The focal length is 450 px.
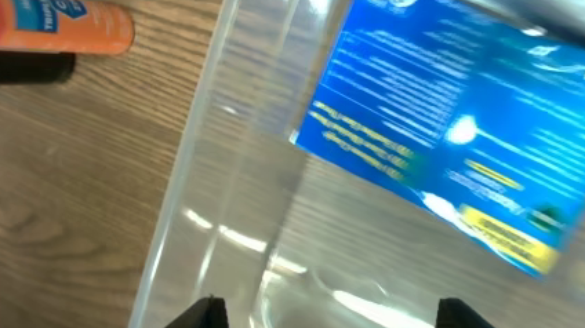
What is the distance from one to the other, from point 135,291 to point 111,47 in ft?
0.499

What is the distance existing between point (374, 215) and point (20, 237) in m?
0.259

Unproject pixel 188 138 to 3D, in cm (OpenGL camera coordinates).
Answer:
(-5.8, 1.4, -25.8)

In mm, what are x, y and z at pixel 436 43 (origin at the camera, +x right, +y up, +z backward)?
(54, 45, -162)

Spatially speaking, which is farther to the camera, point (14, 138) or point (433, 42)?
point (14, 138)

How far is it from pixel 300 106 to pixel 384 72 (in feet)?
0.209

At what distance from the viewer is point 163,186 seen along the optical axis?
0.271 meters

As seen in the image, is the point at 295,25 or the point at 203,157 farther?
the point at 203,157

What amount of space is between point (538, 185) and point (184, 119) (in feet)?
0.602

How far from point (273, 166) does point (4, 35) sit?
13.3 centimetres

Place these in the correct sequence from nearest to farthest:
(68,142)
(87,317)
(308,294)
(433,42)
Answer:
(433,42), (308,294), (68,142), (87,317)

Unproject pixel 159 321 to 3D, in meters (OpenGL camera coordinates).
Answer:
(-0.084, -0.100, -0.291)

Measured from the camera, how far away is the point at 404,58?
168 millimetres

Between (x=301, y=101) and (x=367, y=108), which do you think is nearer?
(x=367, y=108)

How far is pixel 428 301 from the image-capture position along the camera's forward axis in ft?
0.716

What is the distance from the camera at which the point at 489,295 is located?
0.206 meters

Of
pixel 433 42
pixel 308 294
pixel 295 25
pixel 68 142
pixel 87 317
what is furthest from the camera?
pixel 87 317

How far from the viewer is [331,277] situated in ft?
0.778

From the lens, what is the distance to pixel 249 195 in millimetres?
249

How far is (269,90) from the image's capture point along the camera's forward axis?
233mm

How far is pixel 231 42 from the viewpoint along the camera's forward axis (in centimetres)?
23.7

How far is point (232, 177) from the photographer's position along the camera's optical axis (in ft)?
0.824

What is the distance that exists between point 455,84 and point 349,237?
100 millimetres
